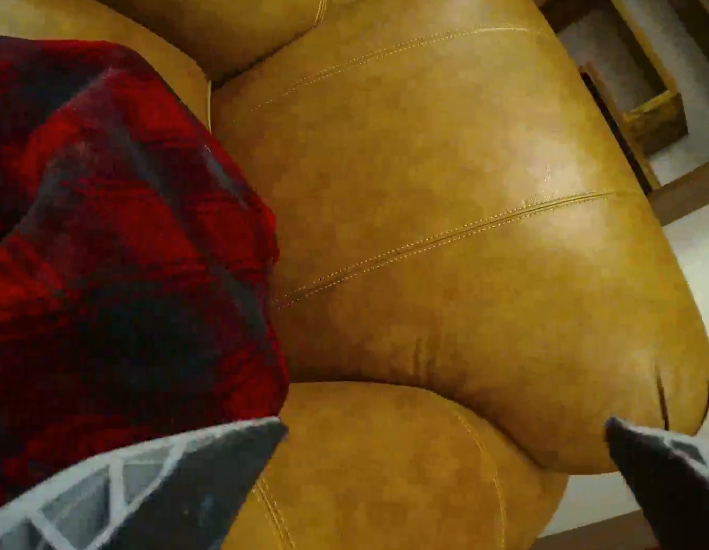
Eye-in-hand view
In this photo, of the spot at (178, 399) and the spot at (647, 177), the one closer to the camera is the spot at (178, 399).
The distance from the camera to the spot at (389, 227) is 23.1 inches.
As the crow flies, the spot at (687, 378) to the spot at (610, 404) is 3.9 inches.
Relative to the camera, the spot at (687, 378) sits at a depth of 20.1 inches.
The camera sees the spot at (112, 395) at a depth of 7.3 inches.
